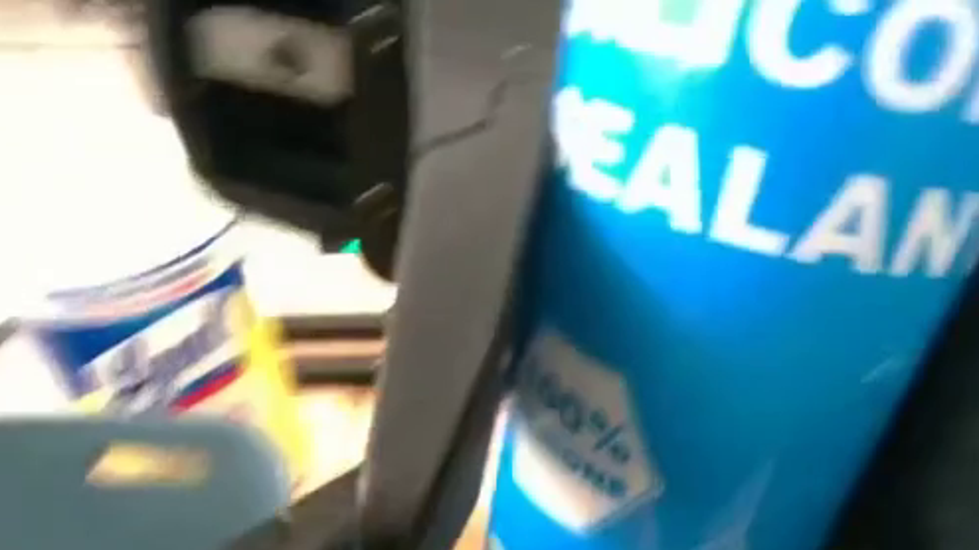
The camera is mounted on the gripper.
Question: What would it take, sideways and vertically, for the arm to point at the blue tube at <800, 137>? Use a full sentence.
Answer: The end effector points straight at the blue tube at <800, 137> after shifting 0.8 centimeters to the right and 5.5 centimeters up.

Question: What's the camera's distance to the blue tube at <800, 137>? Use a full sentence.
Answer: The range from the camera to the blue tube at <800, 137> is 4.8 centimeters.

